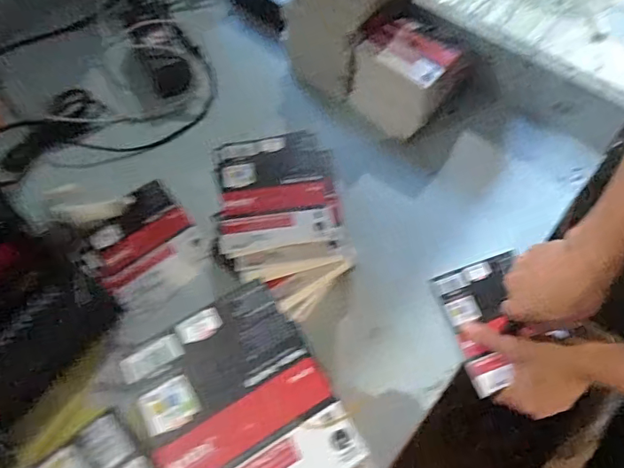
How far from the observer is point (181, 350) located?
31.9 centimetres

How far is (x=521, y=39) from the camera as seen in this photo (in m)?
0.61

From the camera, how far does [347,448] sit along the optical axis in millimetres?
281

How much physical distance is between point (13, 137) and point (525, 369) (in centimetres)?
65.0

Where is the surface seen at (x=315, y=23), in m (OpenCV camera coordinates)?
(0.004, -0.257, 0.625)

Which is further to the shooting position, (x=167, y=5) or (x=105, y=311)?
(x=167, y=5)

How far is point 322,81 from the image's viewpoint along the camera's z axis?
678mm

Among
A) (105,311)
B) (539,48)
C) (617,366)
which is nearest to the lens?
(617,366)

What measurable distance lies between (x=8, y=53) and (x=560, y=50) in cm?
73.6

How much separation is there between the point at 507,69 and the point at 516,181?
13.6 cm

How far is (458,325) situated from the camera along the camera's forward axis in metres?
0.51

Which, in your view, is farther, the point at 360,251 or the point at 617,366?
the point at 360,251

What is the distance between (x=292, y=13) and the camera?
2.108ft

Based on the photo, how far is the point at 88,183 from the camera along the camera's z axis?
24.41 inches

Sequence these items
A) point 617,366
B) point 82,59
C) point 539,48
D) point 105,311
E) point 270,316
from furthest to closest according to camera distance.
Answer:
point 82,59
point 539,48
point 105,311
point 617,366
point 270,316

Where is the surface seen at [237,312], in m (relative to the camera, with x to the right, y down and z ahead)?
(-0.046, 0.050, 0.327)

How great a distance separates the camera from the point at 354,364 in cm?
51.1

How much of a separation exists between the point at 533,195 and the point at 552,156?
59 millimetres

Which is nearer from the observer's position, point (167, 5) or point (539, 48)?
point (539, 48)

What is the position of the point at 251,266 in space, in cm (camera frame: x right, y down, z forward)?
(-5.5, 3.0, 47.6)

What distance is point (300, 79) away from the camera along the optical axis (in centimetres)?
70.5

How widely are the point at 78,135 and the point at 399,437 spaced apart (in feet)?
1.74

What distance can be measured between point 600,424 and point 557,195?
26.8cm
